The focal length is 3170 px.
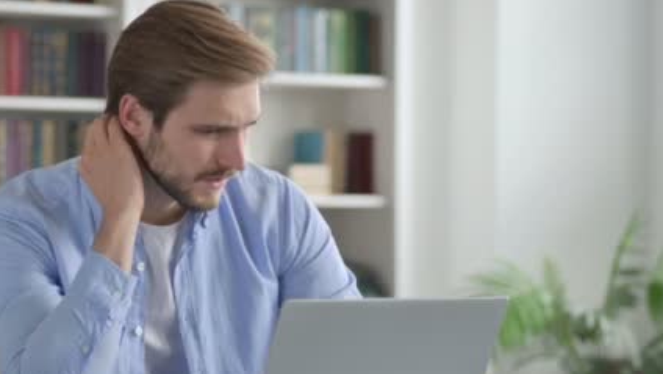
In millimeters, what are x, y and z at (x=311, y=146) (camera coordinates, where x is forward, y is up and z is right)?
(9783, 125, -60)

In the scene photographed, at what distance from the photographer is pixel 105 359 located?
432 centimetres

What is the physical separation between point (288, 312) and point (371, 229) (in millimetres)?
6446

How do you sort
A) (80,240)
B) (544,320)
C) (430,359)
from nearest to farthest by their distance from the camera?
(430,359) < (80,240) < (544,320)

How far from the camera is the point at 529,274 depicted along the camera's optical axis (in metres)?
10.0

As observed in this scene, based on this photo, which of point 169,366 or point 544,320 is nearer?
point 169,366

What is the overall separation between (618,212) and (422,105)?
77 cm

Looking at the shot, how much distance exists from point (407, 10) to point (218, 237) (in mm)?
4790

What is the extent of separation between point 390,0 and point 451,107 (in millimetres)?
570

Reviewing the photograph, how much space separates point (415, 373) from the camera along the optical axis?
3.77 meters

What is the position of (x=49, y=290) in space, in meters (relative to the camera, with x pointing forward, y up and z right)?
(4.42, -0.14, -0.39)

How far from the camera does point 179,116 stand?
15.5 feet

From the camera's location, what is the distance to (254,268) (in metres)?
4.92

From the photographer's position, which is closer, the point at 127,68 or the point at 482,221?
the point at 127,68

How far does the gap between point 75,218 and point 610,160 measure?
573 cm

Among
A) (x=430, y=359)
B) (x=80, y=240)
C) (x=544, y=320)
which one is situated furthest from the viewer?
(x=544, y=320)

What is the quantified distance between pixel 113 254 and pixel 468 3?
5.73 m

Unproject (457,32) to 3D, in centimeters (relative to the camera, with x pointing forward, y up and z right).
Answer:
(1012, 49, 40)

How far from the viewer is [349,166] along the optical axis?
32.5ft

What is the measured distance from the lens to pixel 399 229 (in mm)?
9706

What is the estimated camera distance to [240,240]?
494cm

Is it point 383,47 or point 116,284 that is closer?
point 116,284

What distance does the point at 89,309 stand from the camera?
4249mm
